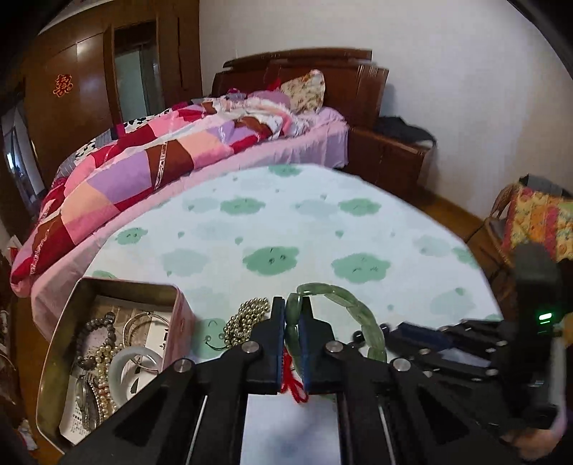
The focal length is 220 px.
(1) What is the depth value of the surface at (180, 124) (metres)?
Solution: 0.897 m
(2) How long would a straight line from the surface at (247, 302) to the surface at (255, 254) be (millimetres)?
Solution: 69 mm
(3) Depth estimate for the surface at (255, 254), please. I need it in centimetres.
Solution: 26.5 cm
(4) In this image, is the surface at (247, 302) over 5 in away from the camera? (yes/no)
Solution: yes
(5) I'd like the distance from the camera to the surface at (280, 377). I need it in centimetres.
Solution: 6.8 cm
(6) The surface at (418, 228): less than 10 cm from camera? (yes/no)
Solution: no
